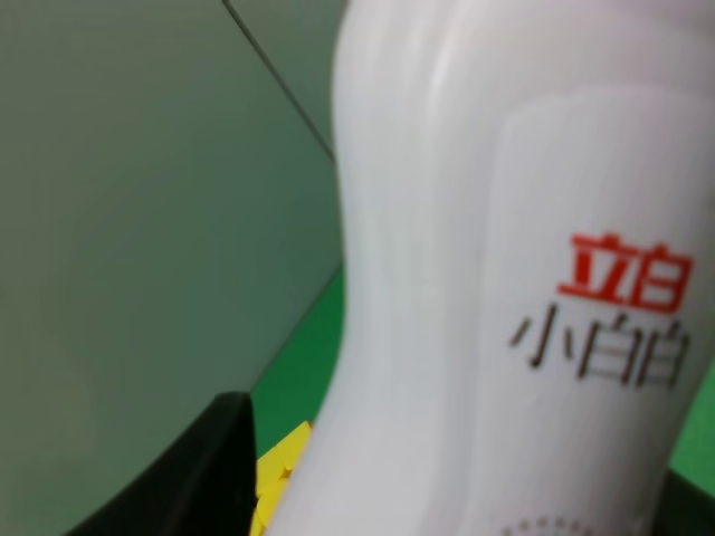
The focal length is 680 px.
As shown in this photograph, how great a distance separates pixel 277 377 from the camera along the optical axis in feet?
1.46

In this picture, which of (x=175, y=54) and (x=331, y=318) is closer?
(x=175, y=54)

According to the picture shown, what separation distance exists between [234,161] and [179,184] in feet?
0.12

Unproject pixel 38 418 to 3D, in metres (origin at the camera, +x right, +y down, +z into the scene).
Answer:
(-0.170, 0.082, 0.367)

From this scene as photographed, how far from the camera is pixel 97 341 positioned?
37.6 cm

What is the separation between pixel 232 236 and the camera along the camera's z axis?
1.357 feet

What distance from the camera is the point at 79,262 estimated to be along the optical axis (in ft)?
1.17

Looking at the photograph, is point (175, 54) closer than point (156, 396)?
Yes

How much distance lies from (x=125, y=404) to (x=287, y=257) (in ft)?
0.44

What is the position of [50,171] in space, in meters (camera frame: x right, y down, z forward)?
(-0.150, -0.046, 0.335)

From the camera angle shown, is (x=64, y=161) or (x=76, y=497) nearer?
(x=64, y=161)

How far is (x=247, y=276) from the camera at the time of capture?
43.0cm

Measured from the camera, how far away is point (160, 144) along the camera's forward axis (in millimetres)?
367

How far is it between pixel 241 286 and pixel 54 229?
120 mm

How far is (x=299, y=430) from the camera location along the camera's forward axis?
312mm

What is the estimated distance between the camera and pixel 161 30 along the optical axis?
35.1 cm

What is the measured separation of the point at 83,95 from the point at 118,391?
0.544 ft
